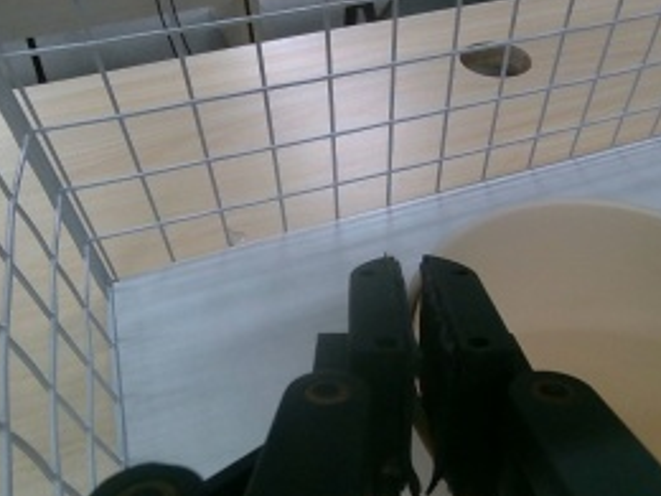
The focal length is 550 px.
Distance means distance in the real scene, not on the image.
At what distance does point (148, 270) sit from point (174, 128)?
0.133 meters

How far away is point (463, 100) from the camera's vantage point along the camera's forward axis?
35.0 centimetres

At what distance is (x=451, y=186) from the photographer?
28.3 centimetres

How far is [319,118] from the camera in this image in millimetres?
341

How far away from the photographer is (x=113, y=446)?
0.658ft

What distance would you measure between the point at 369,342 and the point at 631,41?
0.408 meters

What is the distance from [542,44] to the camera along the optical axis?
40.1 cm

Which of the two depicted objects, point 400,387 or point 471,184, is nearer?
point 400,387

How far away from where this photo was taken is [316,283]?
0.753ft

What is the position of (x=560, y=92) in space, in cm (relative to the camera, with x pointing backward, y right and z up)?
(-34.9, 14.7, 9.9)

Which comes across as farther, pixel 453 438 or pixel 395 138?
pixel 395 138

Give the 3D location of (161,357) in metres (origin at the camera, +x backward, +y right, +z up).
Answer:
(-0.209, -0.063, -0.041)

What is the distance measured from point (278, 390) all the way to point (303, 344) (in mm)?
21

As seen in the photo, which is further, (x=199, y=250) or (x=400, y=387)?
(x=199, y=250)

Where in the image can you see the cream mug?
(659, 347)

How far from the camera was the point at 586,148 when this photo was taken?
0.979ft

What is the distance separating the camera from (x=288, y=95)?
0.361m

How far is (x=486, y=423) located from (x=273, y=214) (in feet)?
0.700
